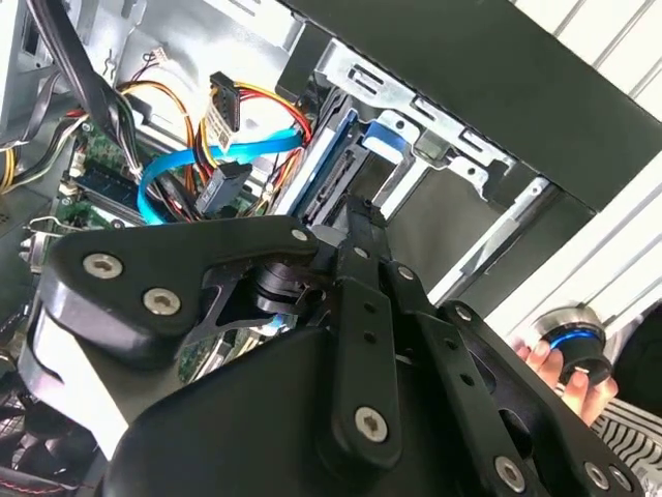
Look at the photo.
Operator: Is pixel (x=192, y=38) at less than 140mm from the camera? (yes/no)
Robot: no
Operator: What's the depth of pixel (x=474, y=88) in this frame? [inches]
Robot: Its depth is about 5.4in.
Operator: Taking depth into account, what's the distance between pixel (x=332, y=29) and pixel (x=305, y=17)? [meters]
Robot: About 0.010m.
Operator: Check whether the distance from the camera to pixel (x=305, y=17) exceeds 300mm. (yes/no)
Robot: no
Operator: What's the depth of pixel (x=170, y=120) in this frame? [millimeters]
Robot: Estimated at 312mm.
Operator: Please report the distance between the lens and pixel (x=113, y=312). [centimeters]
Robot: It's about 6.4cm away.
